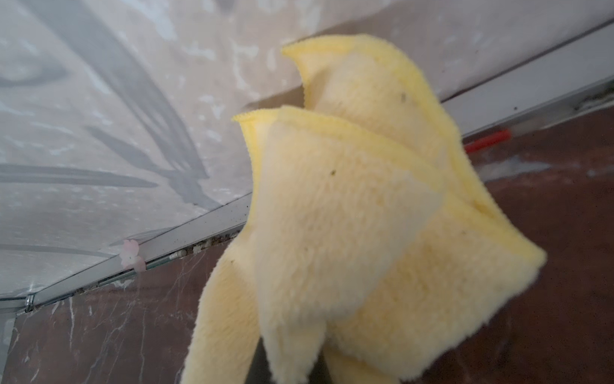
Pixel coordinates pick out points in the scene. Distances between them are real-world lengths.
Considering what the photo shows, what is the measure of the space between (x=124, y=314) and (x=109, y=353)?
0.038 meters

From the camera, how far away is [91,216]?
0.202 meters

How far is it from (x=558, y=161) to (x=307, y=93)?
0.304ft

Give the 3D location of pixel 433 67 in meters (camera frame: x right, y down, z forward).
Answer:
(0.056, -0.052, 0.116)

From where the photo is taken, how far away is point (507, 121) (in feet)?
0.383

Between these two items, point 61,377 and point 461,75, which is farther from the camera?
point 61,377

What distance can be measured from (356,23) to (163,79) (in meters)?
0.079

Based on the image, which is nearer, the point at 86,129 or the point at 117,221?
the point at 86,129

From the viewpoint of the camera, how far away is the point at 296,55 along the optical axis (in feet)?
0.310

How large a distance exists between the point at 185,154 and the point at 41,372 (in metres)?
0.415

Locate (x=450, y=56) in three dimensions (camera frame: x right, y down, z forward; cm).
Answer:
(6.1, -5.5, 11.3)

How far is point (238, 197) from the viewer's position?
202 mm

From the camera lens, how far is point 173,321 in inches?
7.63

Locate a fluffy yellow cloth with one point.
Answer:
(354, 207)

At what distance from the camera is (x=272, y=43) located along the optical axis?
9.4 centimetres

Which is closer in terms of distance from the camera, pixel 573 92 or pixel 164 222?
pixel 573 92

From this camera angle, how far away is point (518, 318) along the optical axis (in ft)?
0.313

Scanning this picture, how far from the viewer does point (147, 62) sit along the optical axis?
9.2 cm
